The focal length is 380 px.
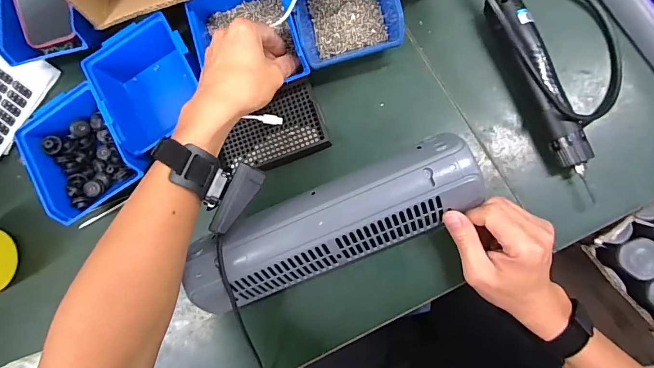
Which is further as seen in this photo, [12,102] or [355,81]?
[12,102]

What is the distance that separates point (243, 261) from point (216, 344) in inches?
5.94

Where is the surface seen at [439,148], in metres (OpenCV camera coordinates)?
(0.106, -0.034, 0.363)

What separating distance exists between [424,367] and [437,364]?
19mm

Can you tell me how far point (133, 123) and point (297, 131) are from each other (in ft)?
0.719

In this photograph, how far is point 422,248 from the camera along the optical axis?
424mm

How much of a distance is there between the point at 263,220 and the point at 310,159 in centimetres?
10.6

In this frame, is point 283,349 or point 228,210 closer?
point 228,210

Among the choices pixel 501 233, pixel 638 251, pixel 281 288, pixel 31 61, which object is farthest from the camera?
pixel 638 251

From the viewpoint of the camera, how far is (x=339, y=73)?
0.462 m

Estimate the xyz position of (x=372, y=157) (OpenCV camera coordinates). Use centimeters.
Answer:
(5.4, -3.1, 45.5)

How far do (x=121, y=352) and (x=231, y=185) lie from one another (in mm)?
155

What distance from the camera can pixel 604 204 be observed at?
1.350ft

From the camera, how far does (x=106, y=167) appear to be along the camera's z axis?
488 mm

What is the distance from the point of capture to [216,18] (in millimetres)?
469

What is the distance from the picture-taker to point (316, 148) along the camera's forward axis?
1.471ft

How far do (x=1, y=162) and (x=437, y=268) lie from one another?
1.989ft

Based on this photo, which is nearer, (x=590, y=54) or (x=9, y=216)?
(x=590, y=54)

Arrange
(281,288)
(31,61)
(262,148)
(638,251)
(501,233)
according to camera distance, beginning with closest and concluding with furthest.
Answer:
(501,233) → (281,288) → (262,148) → (31,61) → (638,251)

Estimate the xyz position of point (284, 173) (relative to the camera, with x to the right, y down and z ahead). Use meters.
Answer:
(-0.052, -0.013, 0.461)

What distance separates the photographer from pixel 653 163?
0.415 meters

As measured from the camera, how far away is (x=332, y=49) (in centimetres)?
45.8

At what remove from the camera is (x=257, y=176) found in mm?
361
